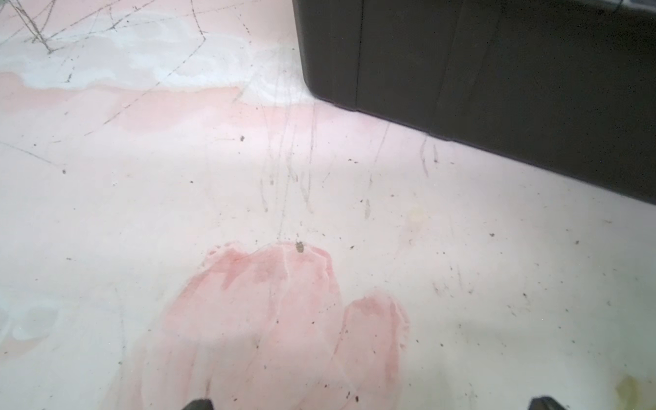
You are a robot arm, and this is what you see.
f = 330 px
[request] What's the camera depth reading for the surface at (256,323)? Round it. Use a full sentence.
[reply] Along the camera's viewing axis, the surface at (256,323) is 15 centimetres out.
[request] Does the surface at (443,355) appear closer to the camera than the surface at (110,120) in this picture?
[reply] Yes.
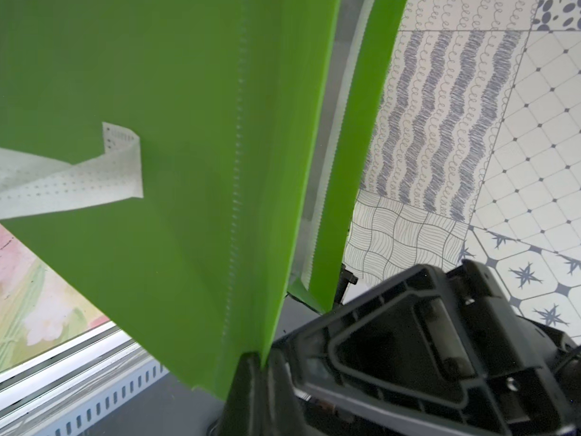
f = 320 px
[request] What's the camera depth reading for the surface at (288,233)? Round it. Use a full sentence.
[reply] Along the camera's viewing axis, the surface at (288,233) is 8 centimetres out.
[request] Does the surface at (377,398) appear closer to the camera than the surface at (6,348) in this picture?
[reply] Yes.
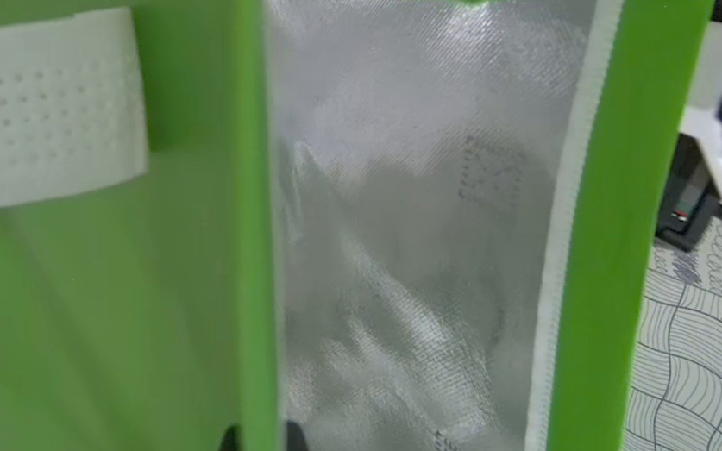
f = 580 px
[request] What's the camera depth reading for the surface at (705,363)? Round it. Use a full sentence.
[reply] Along the camera's viewing axis, the surface at (705,363) is 77 centimetres out.
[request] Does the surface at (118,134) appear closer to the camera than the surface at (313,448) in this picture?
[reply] Yes.
